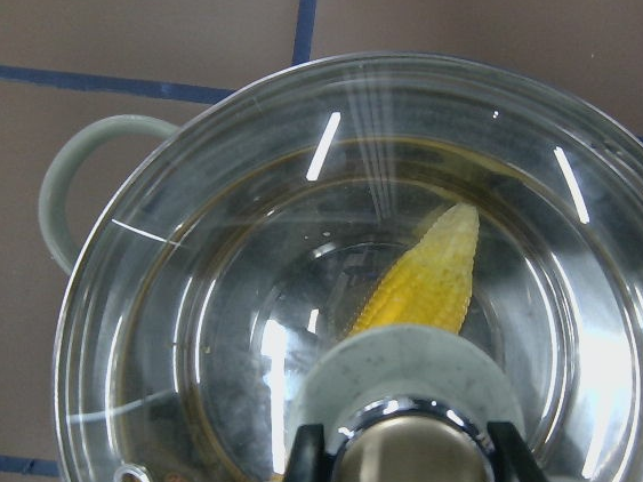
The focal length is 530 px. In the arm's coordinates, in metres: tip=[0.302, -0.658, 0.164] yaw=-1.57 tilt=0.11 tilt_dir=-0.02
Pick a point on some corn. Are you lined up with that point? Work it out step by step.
Corn: pixel (425, 289)
Going straight down, the gripper lands at: (405, 455)
Gap right in the image ≈ 0.014 m
Gap up in the image ≈ 0.047 m
Image right, in the arm's axes = (cos(yaw), sin(yaw)) = (cos(-1.57), sin(-1.57)) = (0.001, -1.000)
Image up, in the arm's axes = (-sin(yaw), cos(yaw)) = (1.000, 0.001)
Move = gap right * image right + gap up * image up = 0.014 * (0.001, -1.000) + 0.047 * (1.000, 0.001) = (0.047, -0.014) m
Goal = tip + move = (0.302, -0.658) + (0.047, -0.014) = (0.349, -0.672) m
Length of the move = sqrt(0.047^2 + (-0.014)^2) = 0.049 m
Lined up (within 0.02 m)? 0.049 >= 0.02, so no
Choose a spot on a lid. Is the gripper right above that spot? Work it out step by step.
Lid: pixel (238, 257)
Going straight down, the gripper lands at: (405, 455)
Gap right in the image ≈ -0.072 m
Gap up in the image ≈ 0.062 m
Image right, in the arm's axes = (cos(yaw), sin(yaw)) = (cos(-1.57), sin(-1.57)) = (0.001, -1.000)
Image up, in the arm's axes = (-sin(yaw), cos(yaw)) = (1.000, 0.001)
Move = gap right * image right + gap up * image up = -0.072 * (0.001, -1.000) + 0.062 * (1.000, 0.001) = (0.062, 0.072) m
Goal = tip + move = (0.302, -0.658) + (0.062, 0.072) = (0.364, -0.586) m
Length of the move = sqrt(0.062^2 + 0.072^2) = 0.095 m
Lined up (within 0.02 m)? 0.095 >= 0.02, so no
